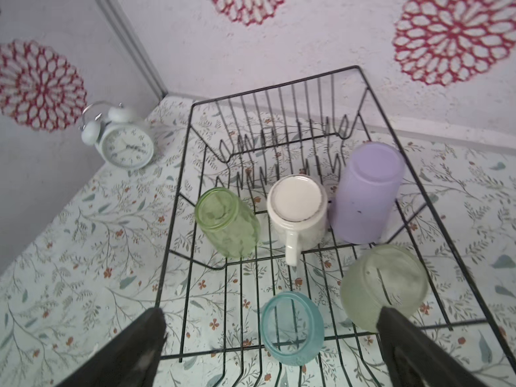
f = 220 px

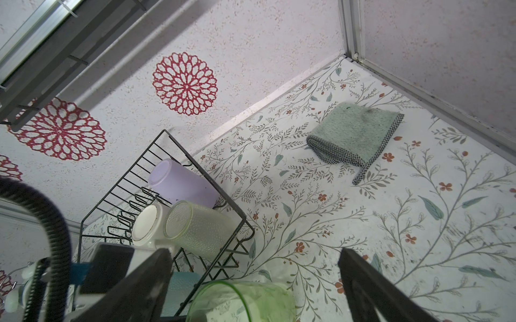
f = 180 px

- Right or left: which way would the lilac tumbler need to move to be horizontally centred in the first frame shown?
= left
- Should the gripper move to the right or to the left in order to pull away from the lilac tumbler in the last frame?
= right
